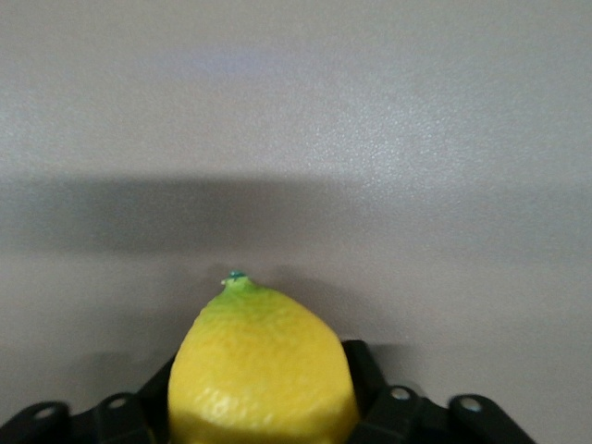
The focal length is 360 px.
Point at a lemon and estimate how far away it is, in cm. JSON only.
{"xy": [260, 372], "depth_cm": 10.0}
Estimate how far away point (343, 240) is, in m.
0.140
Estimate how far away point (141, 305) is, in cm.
14.2
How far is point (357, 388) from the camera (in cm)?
12.9
